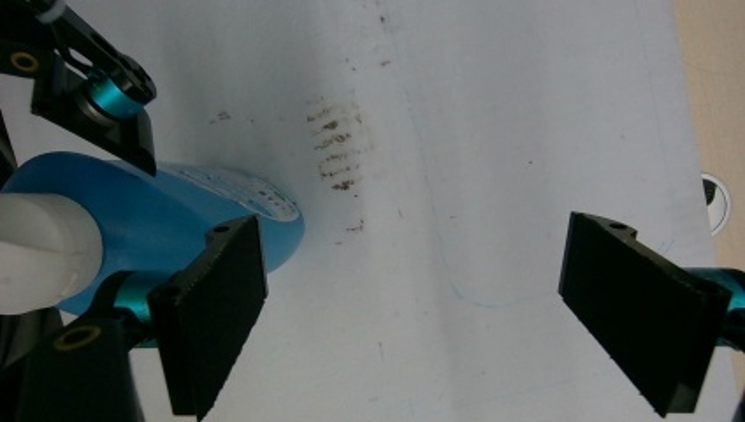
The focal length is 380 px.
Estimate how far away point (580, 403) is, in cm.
29.8
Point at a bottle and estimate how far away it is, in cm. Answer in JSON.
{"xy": [153, 215], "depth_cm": 13.2}
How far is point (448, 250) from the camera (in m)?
0.29
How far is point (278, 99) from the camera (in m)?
0.28
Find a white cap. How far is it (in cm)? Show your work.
Location: (50, 234)
Edges: (50, 196), (50, 305)
Apparent size = 305 − 196 = 109 px
Physical size ≈ 3.3 cm
Depth = focal length × physical size ÷ apparent size = 380 × 3.3 ÷ 109 = 11.5 cm
